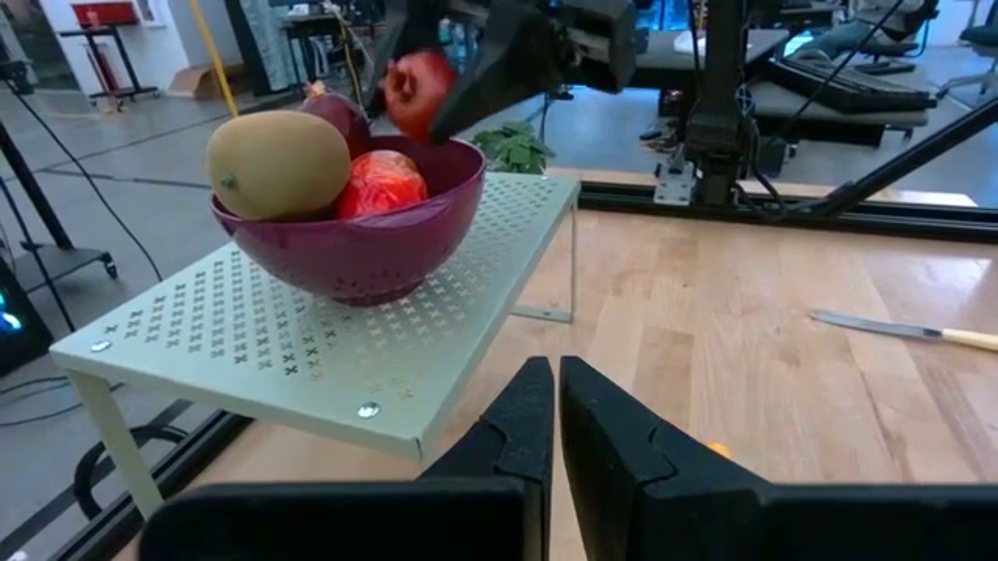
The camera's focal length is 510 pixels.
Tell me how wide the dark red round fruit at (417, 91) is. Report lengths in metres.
0.032
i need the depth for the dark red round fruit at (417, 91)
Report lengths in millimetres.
246
